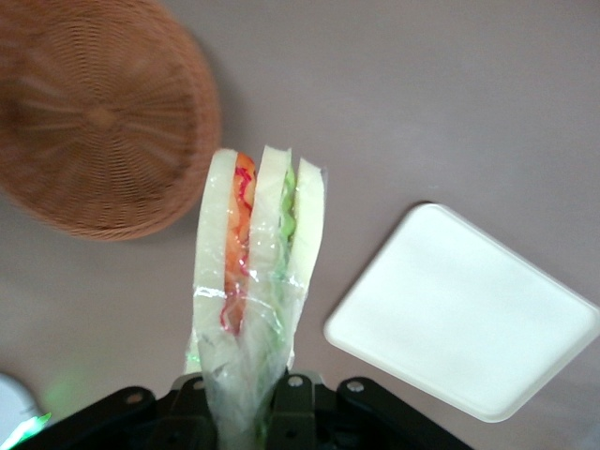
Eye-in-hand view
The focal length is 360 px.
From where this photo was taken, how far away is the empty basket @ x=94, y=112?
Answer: 43.7 cm
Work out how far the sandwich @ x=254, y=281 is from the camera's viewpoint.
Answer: 12.5 cm
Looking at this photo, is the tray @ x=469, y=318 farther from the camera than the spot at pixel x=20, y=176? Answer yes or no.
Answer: Yes
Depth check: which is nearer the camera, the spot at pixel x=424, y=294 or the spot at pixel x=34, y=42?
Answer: The spot at pixel x=34, y=42
